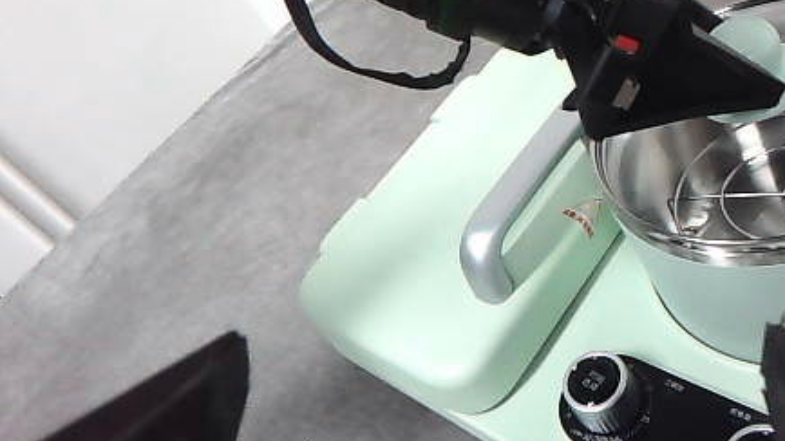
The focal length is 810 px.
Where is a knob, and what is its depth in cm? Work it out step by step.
Location: (601, 387)
Edge pixels: (580, 357), (625, 429)
Span in pixels = √((625 − 580)² + (429 − 357)²) = 85 px
True span ≈ 3.9 cm
Distance = focal length × true span / span in pixels = 810 × 3.9 / 85 = 37.2 cm
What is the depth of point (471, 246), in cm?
41.7
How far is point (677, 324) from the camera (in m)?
0.412
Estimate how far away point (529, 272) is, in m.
0.431
